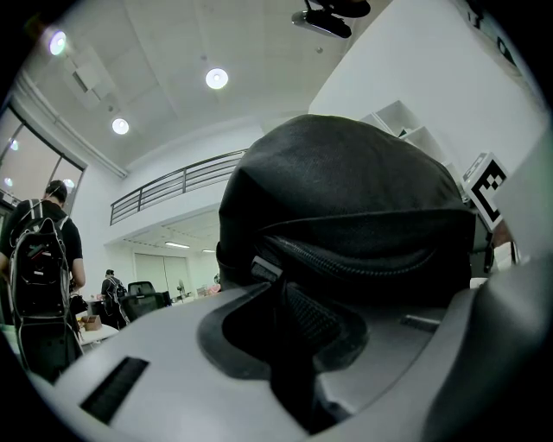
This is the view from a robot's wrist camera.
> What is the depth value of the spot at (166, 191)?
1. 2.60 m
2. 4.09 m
1.
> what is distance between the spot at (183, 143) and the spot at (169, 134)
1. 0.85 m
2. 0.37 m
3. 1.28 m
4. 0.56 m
4.
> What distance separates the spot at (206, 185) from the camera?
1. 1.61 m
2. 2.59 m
2.
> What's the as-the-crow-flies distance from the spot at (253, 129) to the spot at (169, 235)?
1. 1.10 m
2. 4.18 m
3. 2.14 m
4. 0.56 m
2.
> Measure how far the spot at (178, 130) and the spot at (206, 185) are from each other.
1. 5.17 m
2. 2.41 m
2.
